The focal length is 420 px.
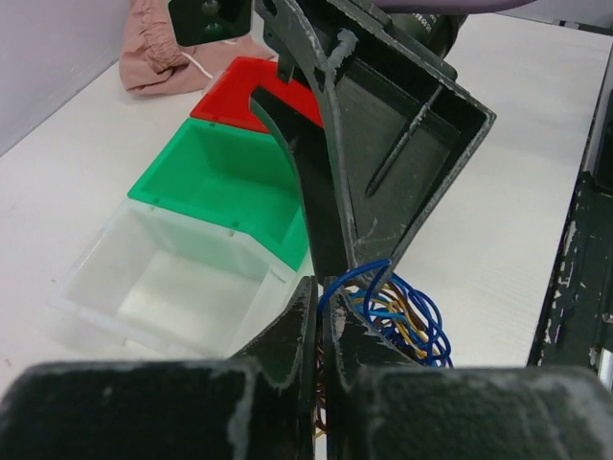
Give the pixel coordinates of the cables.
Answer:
[397, 313]

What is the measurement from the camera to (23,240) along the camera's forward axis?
0.504 m

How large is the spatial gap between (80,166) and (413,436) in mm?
626

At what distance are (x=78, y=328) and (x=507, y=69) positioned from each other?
64.1 cm

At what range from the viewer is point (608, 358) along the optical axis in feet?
1.164

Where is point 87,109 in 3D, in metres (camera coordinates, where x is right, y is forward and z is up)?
(-0.326, 0.631, 0.180)

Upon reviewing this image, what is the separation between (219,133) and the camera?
1.519 ft

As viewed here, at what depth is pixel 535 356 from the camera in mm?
365

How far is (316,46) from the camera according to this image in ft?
0.484

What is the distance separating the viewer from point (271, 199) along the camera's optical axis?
19.53 inches

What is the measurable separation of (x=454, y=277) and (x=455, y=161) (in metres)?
0.287

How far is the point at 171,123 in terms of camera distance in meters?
0.593

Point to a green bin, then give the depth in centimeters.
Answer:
(231, 176), 52.1 centimeters

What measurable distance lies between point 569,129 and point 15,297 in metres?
0.683

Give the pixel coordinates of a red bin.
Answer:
[244, 82]

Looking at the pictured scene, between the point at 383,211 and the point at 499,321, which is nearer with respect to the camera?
the point at 383,211

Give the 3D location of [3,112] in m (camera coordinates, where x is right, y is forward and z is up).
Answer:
(-0.428, 0.601, 0.166)

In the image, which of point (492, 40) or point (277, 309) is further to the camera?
point (492, 40)

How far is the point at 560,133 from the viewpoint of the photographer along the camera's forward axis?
1.667 ft

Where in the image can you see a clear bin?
(153, 287)

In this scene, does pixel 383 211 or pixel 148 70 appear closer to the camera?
pixel 383 211
